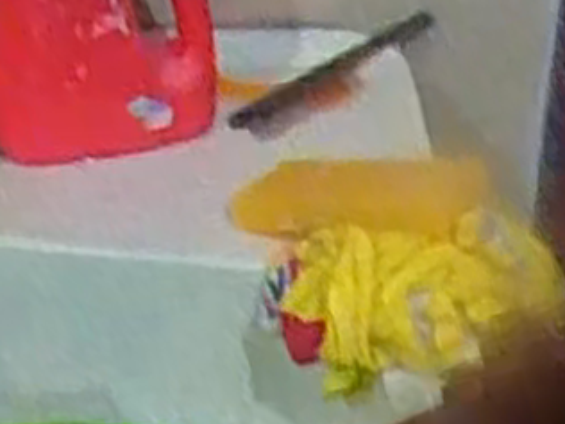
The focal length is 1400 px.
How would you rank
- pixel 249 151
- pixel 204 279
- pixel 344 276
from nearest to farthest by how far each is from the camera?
pixel 344 276
pixel 204 279
pixel 249 151

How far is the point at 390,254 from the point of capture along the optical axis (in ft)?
2.434

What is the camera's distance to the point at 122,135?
0.928 meters

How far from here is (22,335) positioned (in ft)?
2.752

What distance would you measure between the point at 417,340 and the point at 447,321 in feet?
0.073

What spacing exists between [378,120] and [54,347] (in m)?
0.306

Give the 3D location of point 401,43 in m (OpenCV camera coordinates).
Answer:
(0.084, -0.119, 0.995)

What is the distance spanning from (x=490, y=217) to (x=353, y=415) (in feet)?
0.501

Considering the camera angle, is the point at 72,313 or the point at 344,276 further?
the point at 72,313

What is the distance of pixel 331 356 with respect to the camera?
74.0cm

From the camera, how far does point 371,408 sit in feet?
2.802

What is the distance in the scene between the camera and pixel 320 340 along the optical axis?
75.0cm

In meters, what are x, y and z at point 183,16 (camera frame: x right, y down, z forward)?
(-0.060, -0.120, 0.888)

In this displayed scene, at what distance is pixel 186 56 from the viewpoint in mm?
897

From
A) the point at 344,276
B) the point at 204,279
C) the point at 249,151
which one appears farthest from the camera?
the point at 249,151

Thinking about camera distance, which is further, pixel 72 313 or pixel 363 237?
pixel 72 313

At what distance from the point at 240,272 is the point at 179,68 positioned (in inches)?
5.96

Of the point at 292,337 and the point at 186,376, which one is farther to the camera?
the point at 186,376

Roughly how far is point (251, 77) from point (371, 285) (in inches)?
9.94

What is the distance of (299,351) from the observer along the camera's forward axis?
29.84 inches

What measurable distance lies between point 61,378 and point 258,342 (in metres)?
0.124

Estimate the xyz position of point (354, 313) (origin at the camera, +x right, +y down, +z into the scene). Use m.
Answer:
(0.038, 0.053, 0.735)

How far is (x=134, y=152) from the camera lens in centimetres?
90.9
